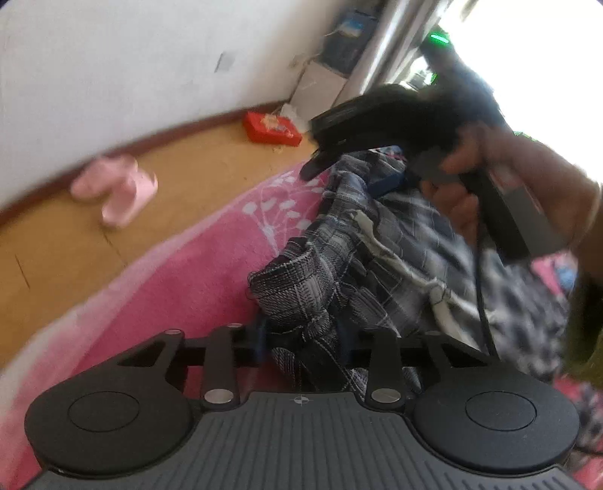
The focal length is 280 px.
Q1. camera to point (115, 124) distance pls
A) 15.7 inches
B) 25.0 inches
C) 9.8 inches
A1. B

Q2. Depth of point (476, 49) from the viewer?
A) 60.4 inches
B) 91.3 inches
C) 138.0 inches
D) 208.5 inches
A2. A

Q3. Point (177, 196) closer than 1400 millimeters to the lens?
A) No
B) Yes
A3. B

